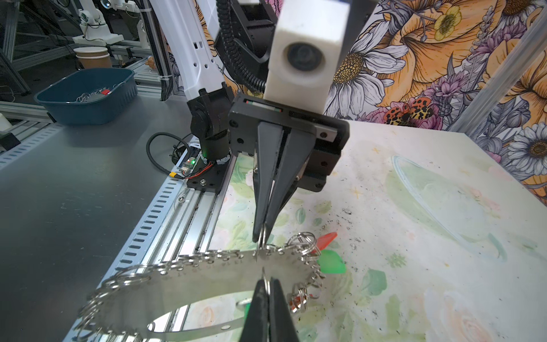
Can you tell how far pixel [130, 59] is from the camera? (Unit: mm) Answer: 928 millimeters
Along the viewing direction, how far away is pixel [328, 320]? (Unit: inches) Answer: 10.0 inches
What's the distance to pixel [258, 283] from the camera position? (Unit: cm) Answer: 8.5 centimeters
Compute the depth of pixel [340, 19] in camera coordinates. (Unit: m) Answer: 0.083 meters
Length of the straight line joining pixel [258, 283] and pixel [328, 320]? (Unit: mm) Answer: 230 millimeters
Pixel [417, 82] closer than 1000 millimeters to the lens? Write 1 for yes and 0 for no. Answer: 1
